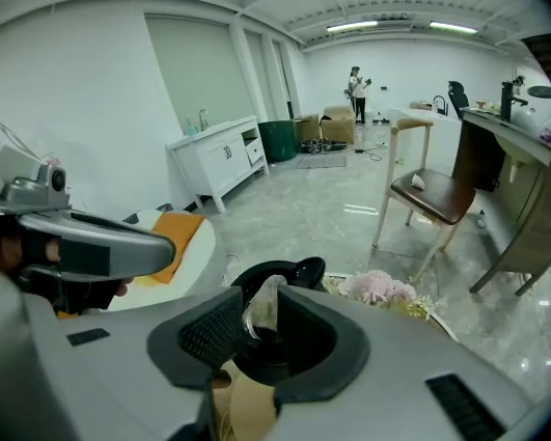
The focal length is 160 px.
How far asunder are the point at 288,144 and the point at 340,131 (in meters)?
1.014

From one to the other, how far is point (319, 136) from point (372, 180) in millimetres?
2082

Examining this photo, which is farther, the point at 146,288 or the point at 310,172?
the point at 310,172

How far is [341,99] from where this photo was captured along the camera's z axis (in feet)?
12.078

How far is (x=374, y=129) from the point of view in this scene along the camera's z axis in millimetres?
3079

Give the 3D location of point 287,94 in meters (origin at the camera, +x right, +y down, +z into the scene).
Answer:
(0.374, -3.144, 3.269)

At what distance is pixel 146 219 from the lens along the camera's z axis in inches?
41.62

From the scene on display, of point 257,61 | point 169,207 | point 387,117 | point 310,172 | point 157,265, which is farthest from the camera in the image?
point 387,117

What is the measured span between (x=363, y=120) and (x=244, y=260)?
454.2cm

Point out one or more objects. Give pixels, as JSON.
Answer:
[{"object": "pale tea bag", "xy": [267, 312]}]

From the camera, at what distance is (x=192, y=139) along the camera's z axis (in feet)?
3.554

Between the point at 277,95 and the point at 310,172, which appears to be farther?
the point at 277,95

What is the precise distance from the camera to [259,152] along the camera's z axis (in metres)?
1.846

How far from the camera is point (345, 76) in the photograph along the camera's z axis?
10.496 feet

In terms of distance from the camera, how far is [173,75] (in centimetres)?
116.7

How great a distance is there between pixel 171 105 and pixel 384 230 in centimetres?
223.0

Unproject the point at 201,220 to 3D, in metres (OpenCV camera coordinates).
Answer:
(-0.553, 0.006, 1.107)

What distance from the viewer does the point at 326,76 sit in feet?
11.145
